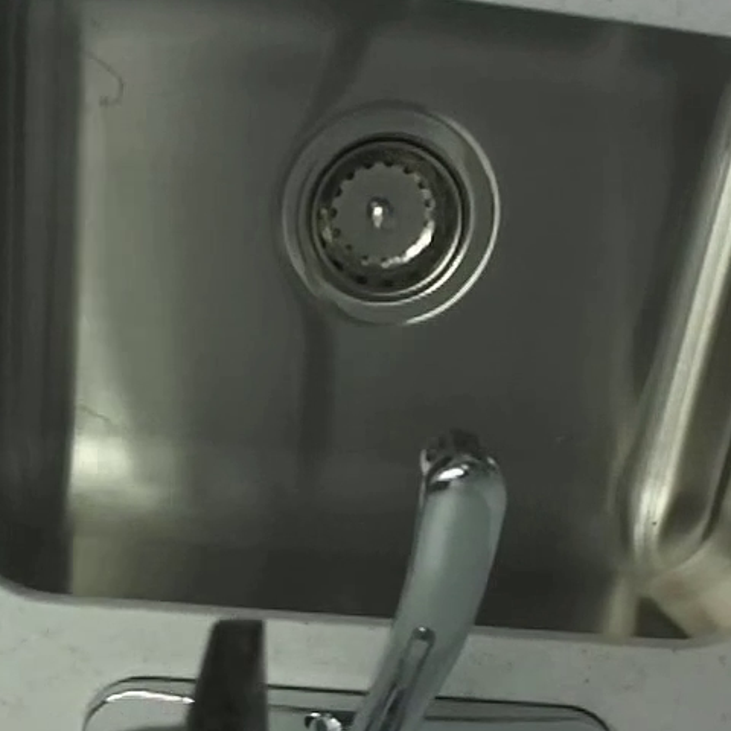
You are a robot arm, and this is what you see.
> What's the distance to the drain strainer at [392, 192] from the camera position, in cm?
about 60.2 cm
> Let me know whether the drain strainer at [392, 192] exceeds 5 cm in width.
yes
